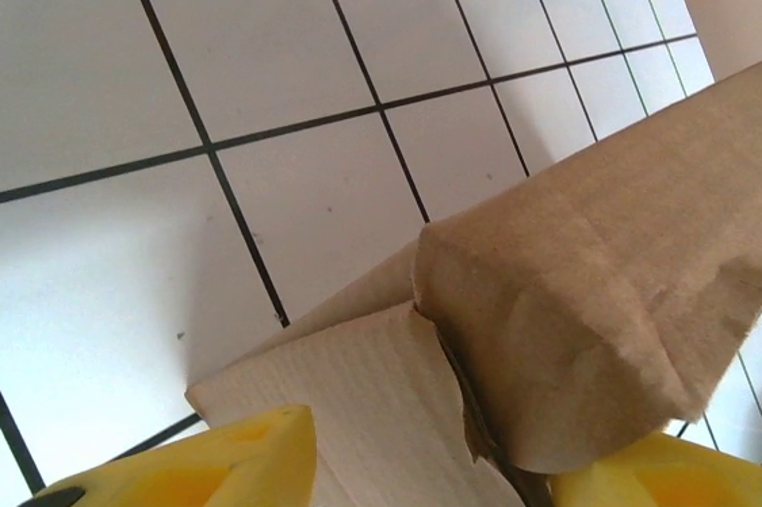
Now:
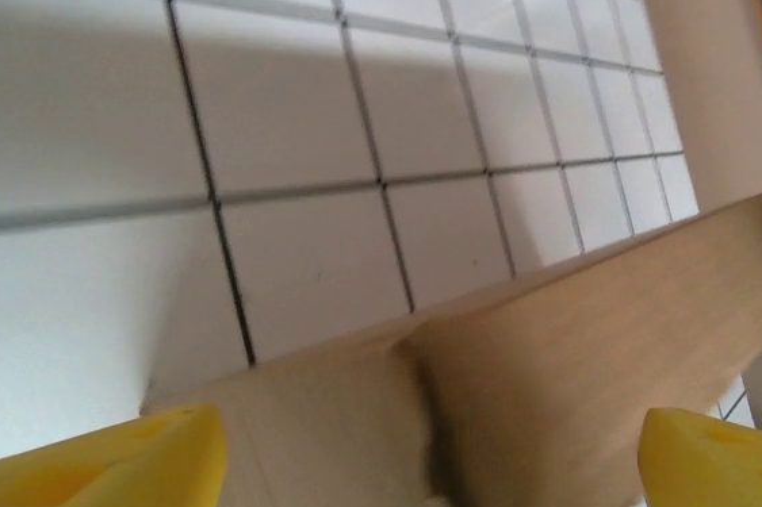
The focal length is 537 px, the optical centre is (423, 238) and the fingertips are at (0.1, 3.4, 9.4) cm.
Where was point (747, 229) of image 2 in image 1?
out of view
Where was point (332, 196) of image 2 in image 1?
[330, 126]
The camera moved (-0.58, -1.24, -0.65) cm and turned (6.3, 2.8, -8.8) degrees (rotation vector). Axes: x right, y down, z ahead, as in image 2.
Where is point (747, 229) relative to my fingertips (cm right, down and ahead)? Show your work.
Same point in image 1: out of view, so can't triangulate
Estimated depth ~ 21.9 cm
Right of the camera ~ 13.4 cm
Down from the camera ~ -0.4 cm
Offset = (right, down, depth) - fingertips = (13.4, -0.4, 21.9) - (0.1, 3.4, 9.4) = (13.3, -3.8, 12.5) cm
Between the fingers? no
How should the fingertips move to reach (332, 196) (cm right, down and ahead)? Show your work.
Same point in image 1: (330, 126)
Lens distortion: small
Without the rotation = (330, 126) rotated by (-6.3, -2.8, 8.8) degrees = (318, 171)
Parallax in y = 171 - 196 = -25 px
Pixels from centre = 171 - 238 = -67 px
Depth = (focal length * move down - pixels from centre * move ahead) / parallax = (537 * (-1.24) - (-67) * (-0.65)) / (-25) = (-665.88 - 43.55) / (-25) = -709.43 / (-25) = 28.4 cm
Right of the camera = (x - centre x) * depth / focal length = (332 - 423) * 28.4 / 537 = -4.8 cm
Down from the camera = (y - centre y) * depth / focal length = (196 - 238) * 28.4 / 537 = -2.2 cm
Offset = (right, down, depth) - fingertips = (-4.8, -2.2, 28.4) - (0.1, 3.4, 9.4) = (-4.9, -5.6, 19.0) cm
Between the fingers? no
